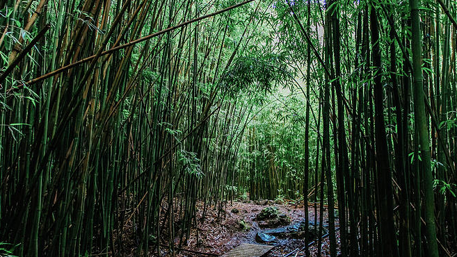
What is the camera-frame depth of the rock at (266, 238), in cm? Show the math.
Edges: (255, 236), (276, 239)
Physical size parallel to the image plane ≈ 27.4 cm
Apparent size = √((276 - 255)² + (239 - 236)²) = 21 px
Focal length ≈ 320 px
Distance = focal length × physical size / apparent size = 320 × 27.4 / 21 = 417.5 cm
